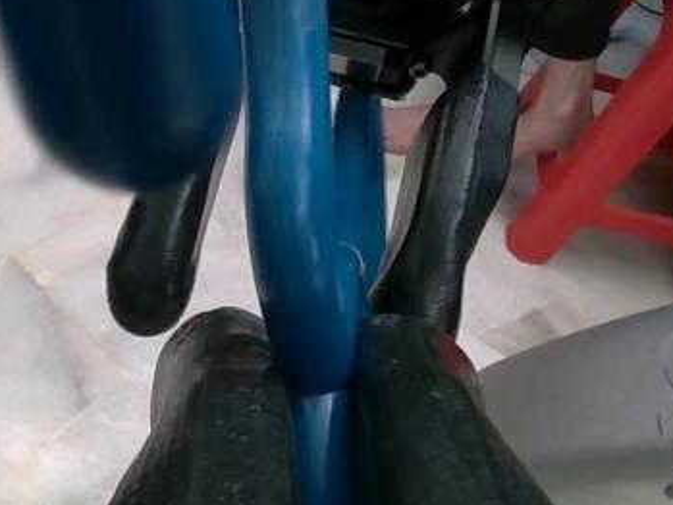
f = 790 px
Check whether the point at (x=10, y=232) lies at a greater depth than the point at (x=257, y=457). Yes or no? yes
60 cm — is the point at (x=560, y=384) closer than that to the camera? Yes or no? yes
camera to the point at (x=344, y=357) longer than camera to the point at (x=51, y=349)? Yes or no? no
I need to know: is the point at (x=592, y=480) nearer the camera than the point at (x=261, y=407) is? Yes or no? no
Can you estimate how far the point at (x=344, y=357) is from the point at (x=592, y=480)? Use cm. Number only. 29.7
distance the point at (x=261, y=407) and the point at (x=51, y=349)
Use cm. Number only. 93.7
